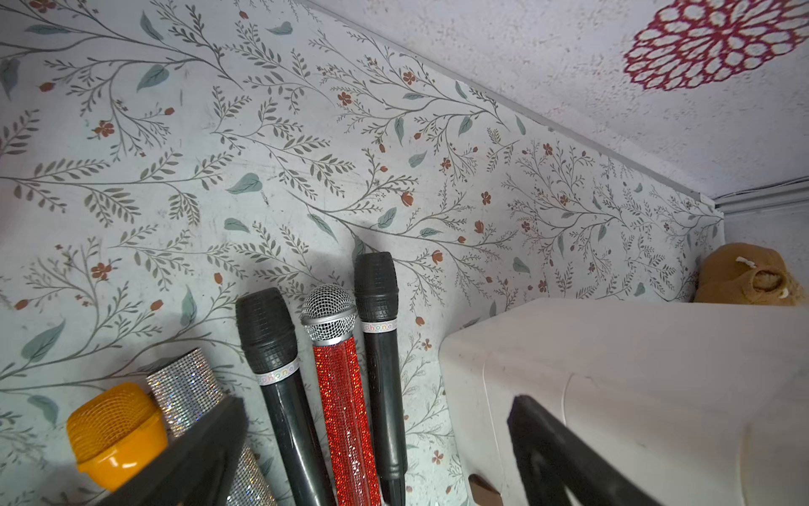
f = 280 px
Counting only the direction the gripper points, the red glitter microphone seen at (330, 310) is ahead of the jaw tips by fourteen centimetres.
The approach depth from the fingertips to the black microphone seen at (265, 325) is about twelve centimetres.
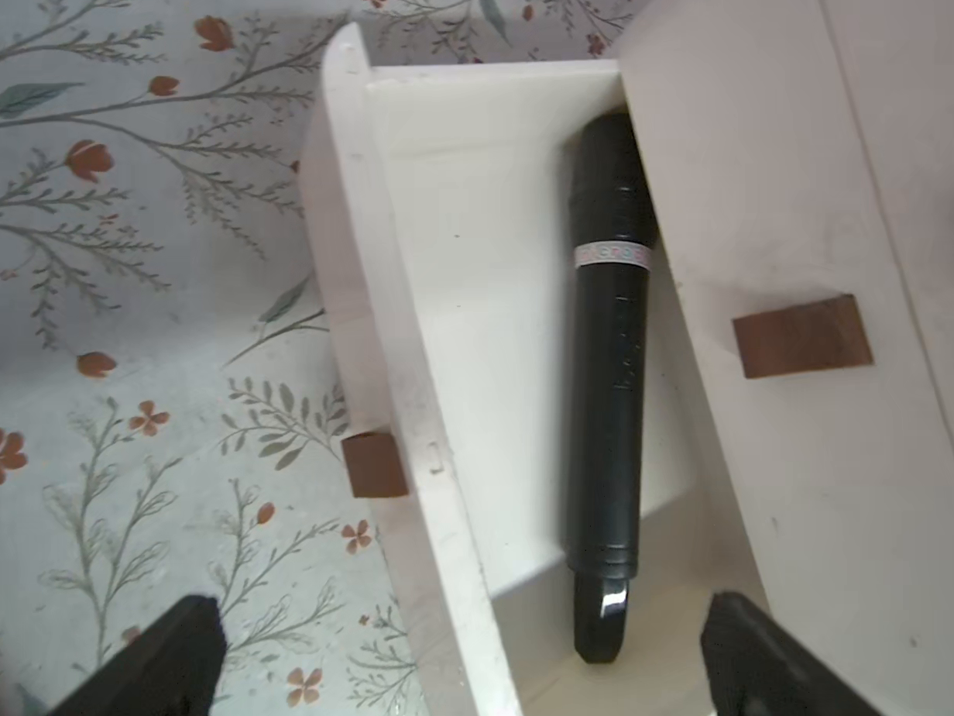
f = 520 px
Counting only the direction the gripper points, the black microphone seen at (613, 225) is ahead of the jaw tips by seventeen centimetres.
